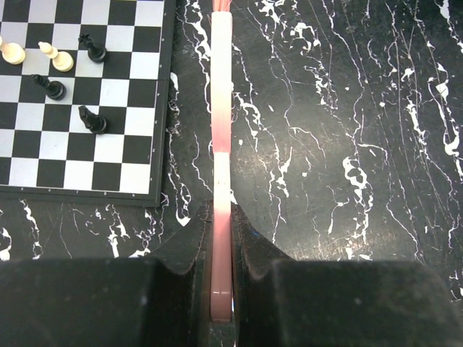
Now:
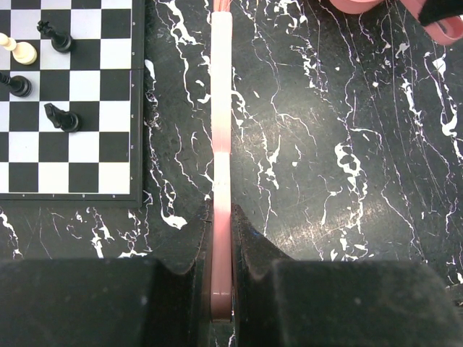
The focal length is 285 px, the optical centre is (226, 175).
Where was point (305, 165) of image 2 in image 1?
[314, 176]
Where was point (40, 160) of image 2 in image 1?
[67, 158]
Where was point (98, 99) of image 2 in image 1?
[125, 105]
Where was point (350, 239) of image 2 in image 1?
[355, 249]
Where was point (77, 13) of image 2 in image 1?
[112, 28]
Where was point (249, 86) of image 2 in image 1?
[265, 100]
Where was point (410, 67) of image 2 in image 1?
[415, 90]
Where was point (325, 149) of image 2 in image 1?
[333, 162]
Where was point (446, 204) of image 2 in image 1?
[449, 220]
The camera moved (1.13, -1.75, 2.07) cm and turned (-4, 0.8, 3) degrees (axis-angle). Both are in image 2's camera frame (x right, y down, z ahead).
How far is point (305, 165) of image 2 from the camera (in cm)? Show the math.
Same point in image 1: (314, 176)
Lens distortion: small
Corrected for the turn = (314, 176) rotated by (4, -0.8, -3) degrees = (309, 152)
Parallax in y = 152 - 165 = -13 px
Pixels from centre = 152 - 175 = -23 px
Depth = (focal length × move down - pixels from centre × move ahead) / parallax = (285 × (-1.75) - (-23) × 2.07) / (-13) = (-498.75 - (-47.61)) / (-13) = -451.14 / (-13) = 34.7 cm
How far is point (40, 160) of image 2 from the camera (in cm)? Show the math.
Same point in image 1: (67, 158)
Lens distortion: small
Corrected for the turn = (67, 158) rotated by (4, -0.8, -3) degrees = (60, 146)
Parallax in x = 60 - 40 = 20 px
Pixels from centre = 60 - 226 = -166 px
Depth = (focal length × move right - pixels from centre × move ahead) / parallax = (285 × 1.13 - (-166) × 2.07) / 20 = (322.05 - (-343.62)) / 20 = 665.67 / 20 = 33.3 cm
